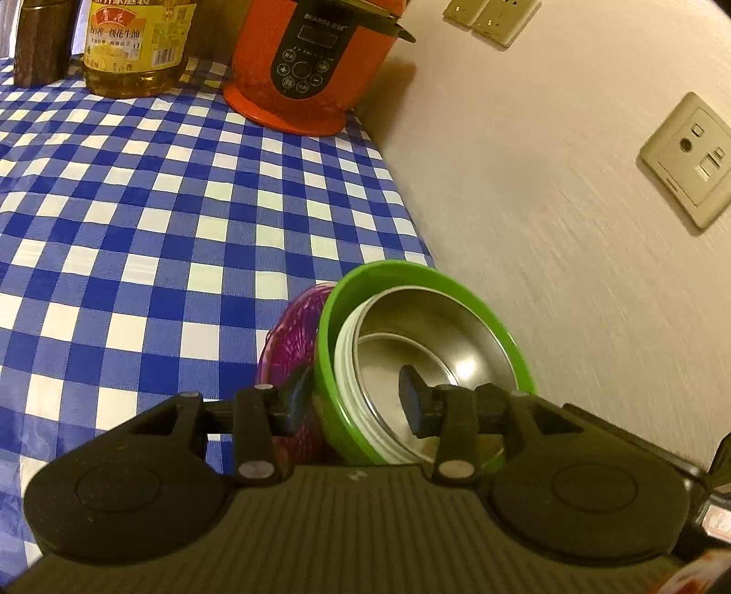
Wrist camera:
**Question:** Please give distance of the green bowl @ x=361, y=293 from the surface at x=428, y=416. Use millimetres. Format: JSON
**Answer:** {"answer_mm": 104}

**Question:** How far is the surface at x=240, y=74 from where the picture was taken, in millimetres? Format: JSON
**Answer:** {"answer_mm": 384}

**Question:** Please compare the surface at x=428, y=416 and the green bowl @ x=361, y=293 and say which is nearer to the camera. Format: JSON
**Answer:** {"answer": "surface at x=428, y=416"}

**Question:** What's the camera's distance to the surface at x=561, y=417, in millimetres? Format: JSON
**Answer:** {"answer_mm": 76}

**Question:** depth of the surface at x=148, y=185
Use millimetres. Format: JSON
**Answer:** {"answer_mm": 279}

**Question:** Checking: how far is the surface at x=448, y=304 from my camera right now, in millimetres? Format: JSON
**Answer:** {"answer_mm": 218}

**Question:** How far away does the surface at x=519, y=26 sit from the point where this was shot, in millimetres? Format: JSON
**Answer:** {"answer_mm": 281}

